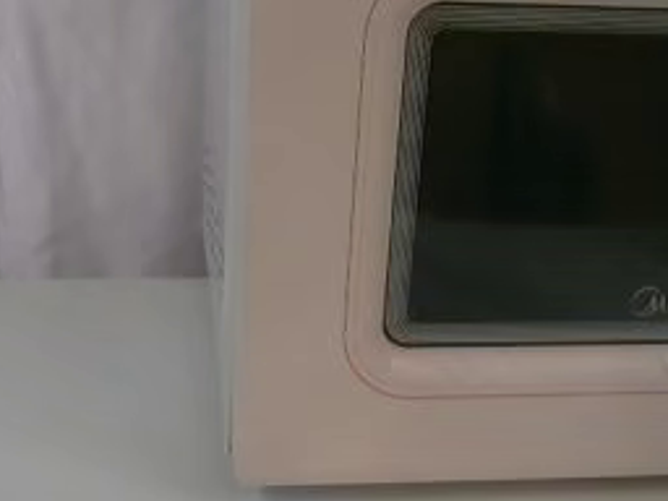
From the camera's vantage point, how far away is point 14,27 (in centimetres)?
62.6

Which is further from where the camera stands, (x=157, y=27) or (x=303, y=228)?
(x=157, y=27)

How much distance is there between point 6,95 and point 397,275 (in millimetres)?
368

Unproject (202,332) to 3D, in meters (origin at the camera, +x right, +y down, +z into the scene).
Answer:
(-0.071, 0.044, 0.552)

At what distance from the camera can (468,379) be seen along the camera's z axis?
15.24 inches

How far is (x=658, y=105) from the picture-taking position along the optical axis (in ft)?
1.202

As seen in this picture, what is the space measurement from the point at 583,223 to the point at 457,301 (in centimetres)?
5.3

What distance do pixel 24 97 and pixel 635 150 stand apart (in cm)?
40.9

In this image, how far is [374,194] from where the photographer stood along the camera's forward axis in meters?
0.355

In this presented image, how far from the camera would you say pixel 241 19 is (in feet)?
1.092

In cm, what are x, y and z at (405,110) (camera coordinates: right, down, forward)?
(2.3, -4.6, 34.8)

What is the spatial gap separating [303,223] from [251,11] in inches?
2.89

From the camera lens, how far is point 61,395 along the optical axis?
481 millimetres

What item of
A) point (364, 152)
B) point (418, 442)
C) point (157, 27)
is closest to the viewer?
point (364, 152)

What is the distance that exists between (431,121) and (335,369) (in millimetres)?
95

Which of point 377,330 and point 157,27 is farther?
point 157,27

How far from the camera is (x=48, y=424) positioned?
45.4cm

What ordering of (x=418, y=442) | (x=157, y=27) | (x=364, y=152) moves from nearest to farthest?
(x=364, y=152)
(x=418, y=442)
(x=157, y=27)

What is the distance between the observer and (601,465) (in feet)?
1.350

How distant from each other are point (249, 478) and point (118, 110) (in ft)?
1.107

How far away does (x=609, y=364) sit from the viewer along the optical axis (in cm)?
39.7

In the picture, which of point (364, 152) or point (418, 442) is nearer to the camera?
point (364, 152)

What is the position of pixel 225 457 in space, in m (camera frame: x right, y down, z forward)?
(-0.046, 0.088, 0.435)
